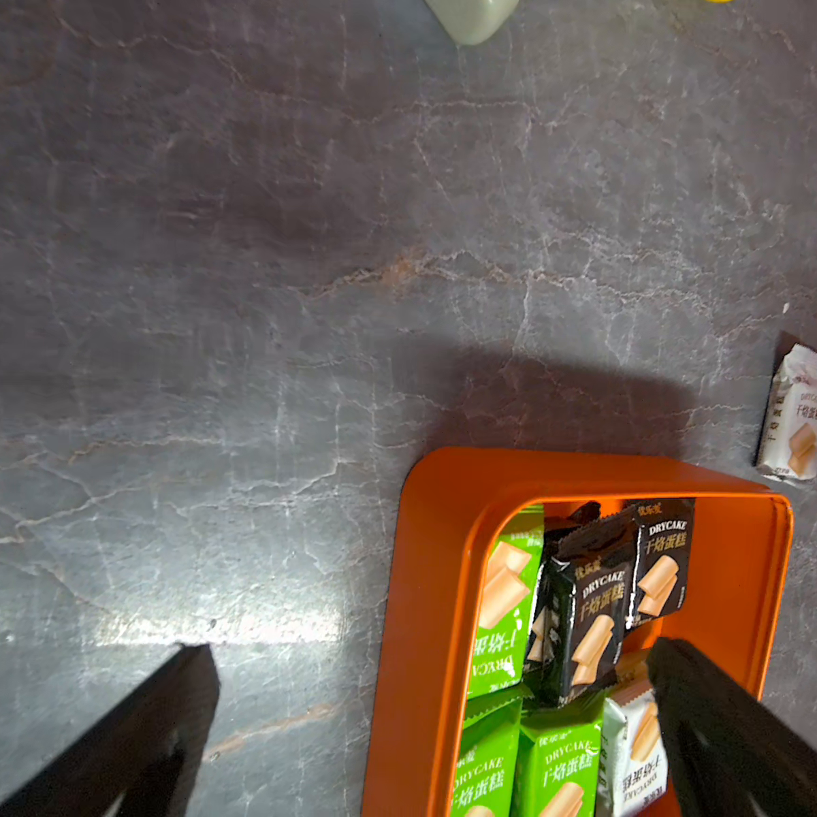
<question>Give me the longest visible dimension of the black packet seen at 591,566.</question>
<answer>7.5 centimetres, roughly.</answer>
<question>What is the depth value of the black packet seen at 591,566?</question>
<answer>Somewhere near 19.2 centimetres.</answer>
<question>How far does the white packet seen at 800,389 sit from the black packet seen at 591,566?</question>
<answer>Around 21.4 centimetres, point to point.</answer>
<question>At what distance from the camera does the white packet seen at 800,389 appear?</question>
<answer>That's 29.7 centimetres.</answer>
